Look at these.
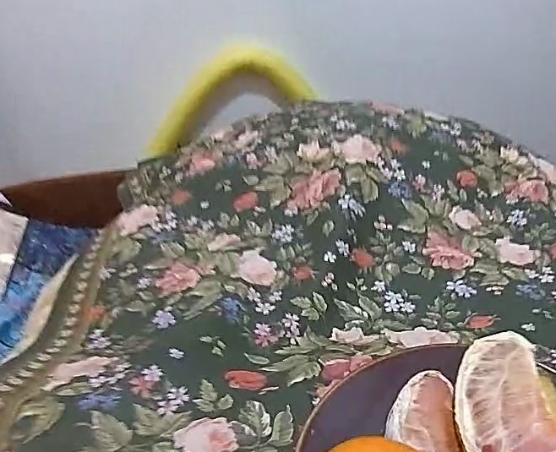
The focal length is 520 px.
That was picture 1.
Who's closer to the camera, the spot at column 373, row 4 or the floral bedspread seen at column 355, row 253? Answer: The floral bedspread seen at column 355, row 253.
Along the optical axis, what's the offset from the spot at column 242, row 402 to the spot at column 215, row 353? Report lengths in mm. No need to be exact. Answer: 56 mm.
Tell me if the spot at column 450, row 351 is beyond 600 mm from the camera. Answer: Nope.
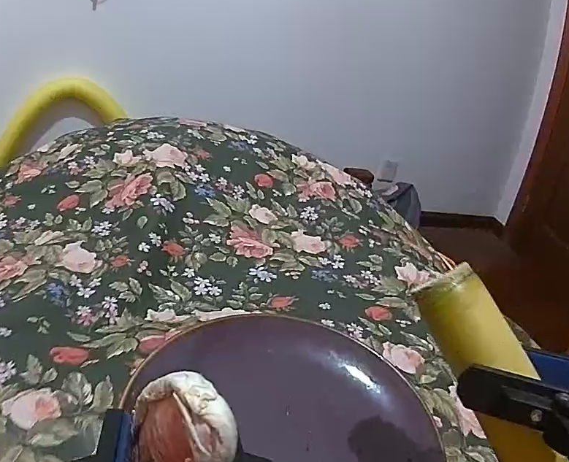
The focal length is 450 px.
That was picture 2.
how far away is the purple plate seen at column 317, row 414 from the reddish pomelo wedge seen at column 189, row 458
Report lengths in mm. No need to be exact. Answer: 193 mm.
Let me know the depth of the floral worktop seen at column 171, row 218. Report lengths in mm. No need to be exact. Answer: 464 mm.
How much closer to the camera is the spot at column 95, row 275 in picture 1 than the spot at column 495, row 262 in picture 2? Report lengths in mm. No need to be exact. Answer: 1526 mm.
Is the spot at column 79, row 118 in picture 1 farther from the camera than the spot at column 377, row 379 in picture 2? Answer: Yep.
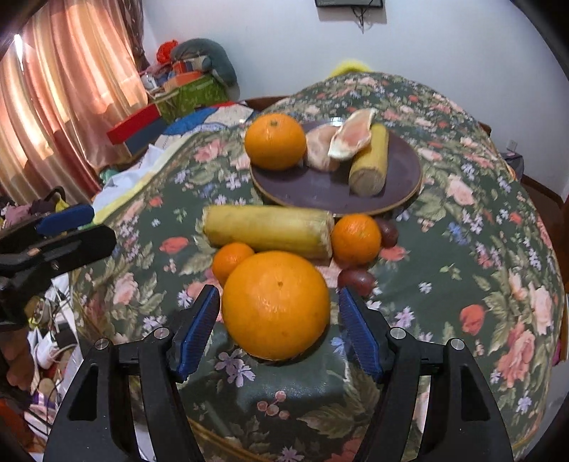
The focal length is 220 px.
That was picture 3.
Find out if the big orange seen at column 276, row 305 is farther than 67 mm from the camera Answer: Yep.
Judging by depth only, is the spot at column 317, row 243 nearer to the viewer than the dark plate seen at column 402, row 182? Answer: Yep.
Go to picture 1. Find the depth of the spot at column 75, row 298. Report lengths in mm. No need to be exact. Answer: 493 mm.
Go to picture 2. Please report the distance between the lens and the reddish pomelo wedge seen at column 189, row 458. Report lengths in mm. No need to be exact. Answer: 82 mm.
